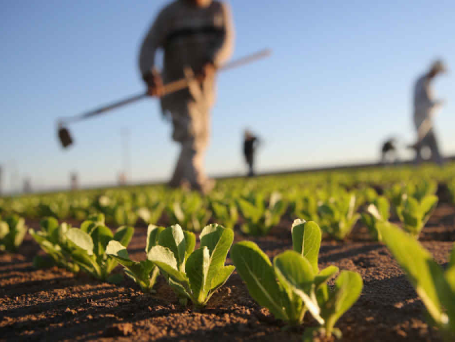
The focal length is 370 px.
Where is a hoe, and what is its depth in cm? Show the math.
Location: (167, 90)
Opposite edges: (59, 131), (268, 51)
Apparent span = √((268 - 59)² + (131 - 51)²) = 224 px
Real span ≈ 182.3 cm
Depth = focal length · real span / apparent span = 370 · 182.3 / 224 = 301.1 cm
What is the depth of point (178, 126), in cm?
332.2
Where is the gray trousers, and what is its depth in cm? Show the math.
Location: (190, 142)
Opposite edges: (188, 100), (191, 188)
Apparent span = √((191 - 188)² + (188 - 100)²) = 88 px
Real span ≈ 78.9 cm
Depth = focal length · real span / apparent span = 370 · 78.9 / 88 = 331.7 cm
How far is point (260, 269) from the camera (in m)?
0.930
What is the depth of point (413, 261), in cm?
80.7
